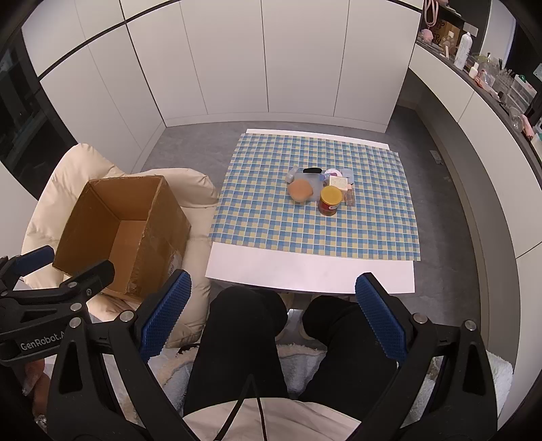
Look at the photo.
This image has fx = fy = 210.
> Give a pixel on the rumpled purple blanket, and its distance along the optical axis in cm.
Can't see any rumpled purple blanket.
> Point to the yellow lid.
(329, 200)
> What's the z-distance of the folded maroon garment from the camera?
Folded maroon garment not visible.
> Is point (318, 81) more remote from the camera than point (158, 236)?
Yes.
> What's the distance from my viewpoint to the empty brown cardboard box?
Approx. 58 cm.
